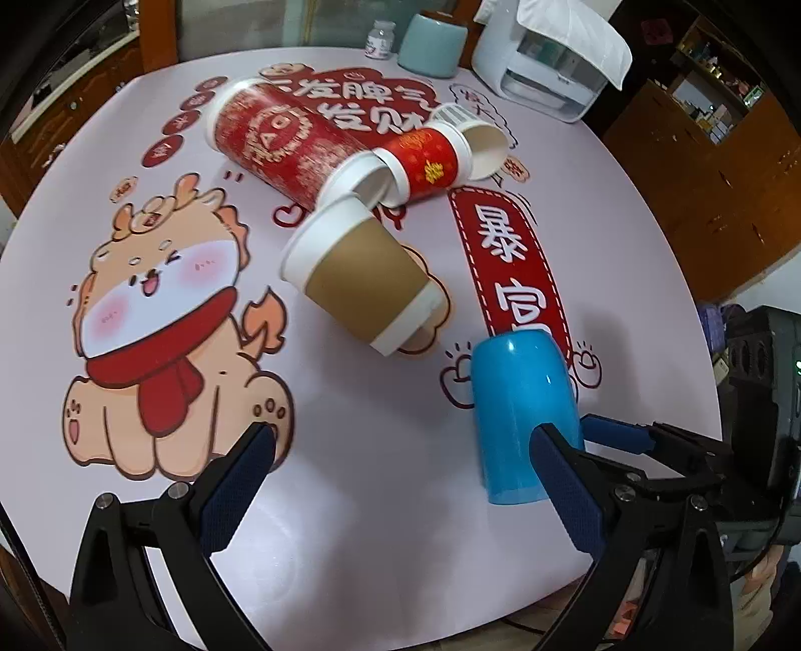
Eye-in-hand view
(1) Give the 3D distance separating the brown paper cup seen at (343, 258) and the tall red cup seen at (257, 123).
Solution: about 0.147 m
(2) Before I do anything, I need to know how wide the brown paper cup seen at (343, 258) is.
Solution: about 0.057 m
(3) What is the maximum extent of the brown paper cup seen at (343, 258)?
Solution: about 0.085 m
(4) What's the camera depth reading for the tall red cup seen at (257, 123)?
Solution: about 0.174 m
